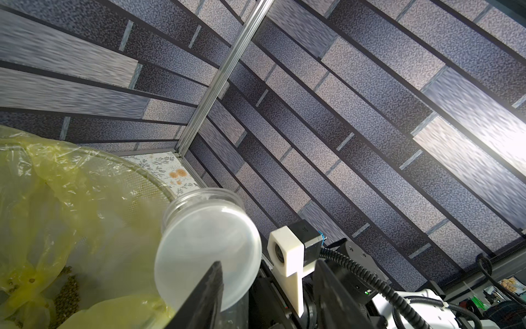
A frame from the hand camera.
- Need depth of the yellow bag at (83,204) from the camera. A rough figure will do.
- 25 centimeters.
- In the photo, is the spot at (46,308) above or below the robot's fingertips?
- Below.
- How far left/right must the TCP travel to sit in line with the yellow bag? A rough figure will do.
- 24 centimeters left.
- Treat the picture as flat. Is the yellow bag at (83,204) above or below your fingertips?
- Above.
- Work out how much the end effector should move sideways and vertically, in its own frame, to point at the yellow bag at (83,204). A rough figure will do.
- 24 centimeters left; 7 centimeters down.
